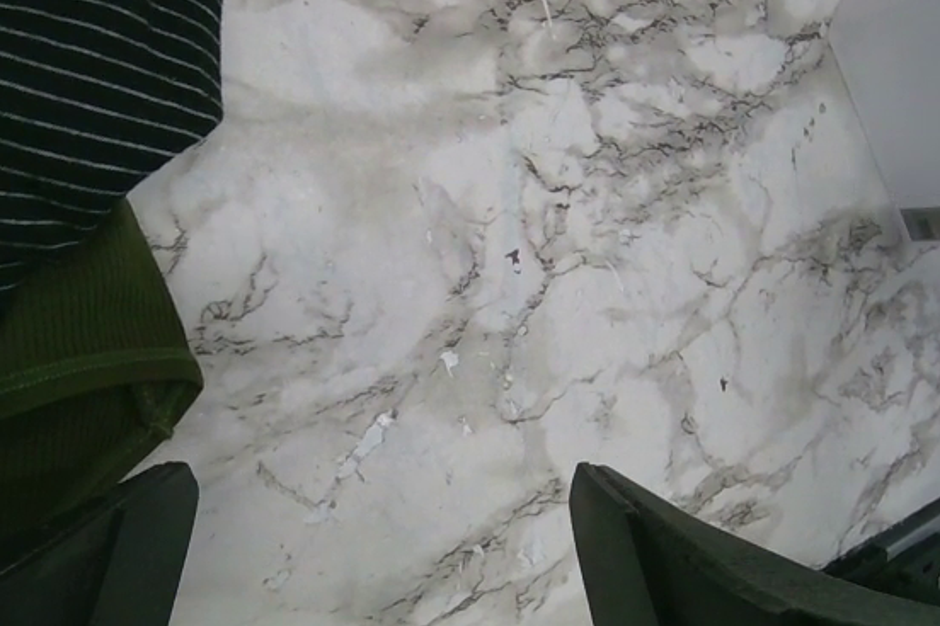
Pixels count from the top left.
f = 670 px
Give me the side offset to the striped cloth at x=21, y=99, measured from the fingertips. No need to be exact. Answer: 6 centimeters left
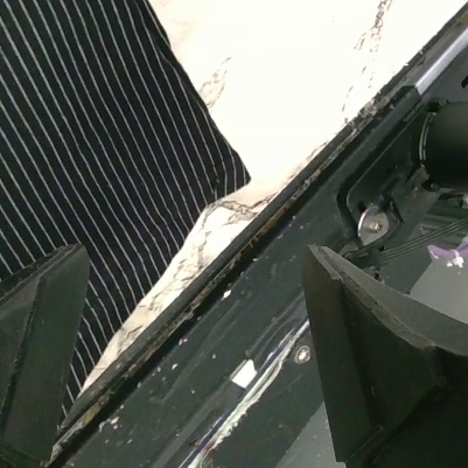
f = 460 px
Give me the side offset to the striped cloth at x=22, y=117, measured from the fingertips. No need to be exact. Answer: 7 centimeters left
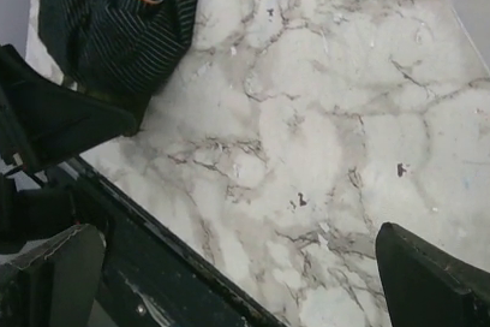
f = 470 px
Give me the side offset to the striped cloth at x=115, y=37, measured from the fingertips. No need to be exact. Answer: 12 centimeters left
